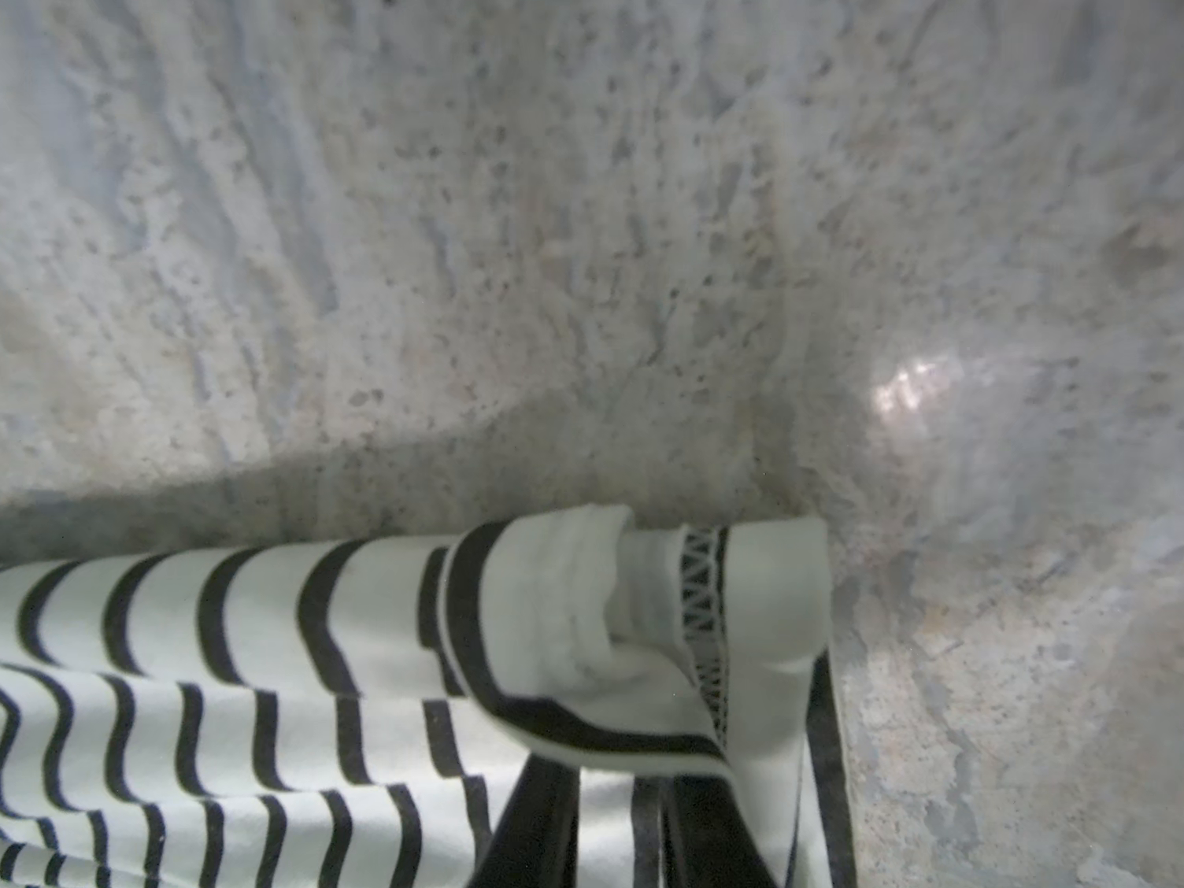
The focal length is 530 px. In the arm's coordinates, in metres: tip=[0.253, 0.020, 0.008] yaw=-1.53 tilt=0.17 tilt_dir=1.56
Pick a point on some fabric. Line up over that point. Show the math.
Fabric: at (330, 722)
Where the gripper would land: (612, 705)
Error right in the image: about -0.053 m
Error up in the image: about -0.006 m
Image right, in the arm's axes = (cos(yaw), sin(yaw)) = (cos(-1.53), sin(-1.53)) = (0.041, -0.999)
Image up, in the arm's axes = (-sin(yaw), cos(yaw)) = (0.999, 0.041)
Move = error right * image right + error up * image up = -0.053 * (0.041, -0.999) + (-0.006) * (0.999, 0.041) = (-0.008, 0.053) m
New position = tip + move = (0.253, 0.020) + (-0.008, 0.053) = (0.245, 0.073) m
Distance to move = sqrt((-0.008)^2 + 0.053^2) = 0.054 m
Lined up to begin with (within 0.02 m)? 0.054 >= 0.02, so no
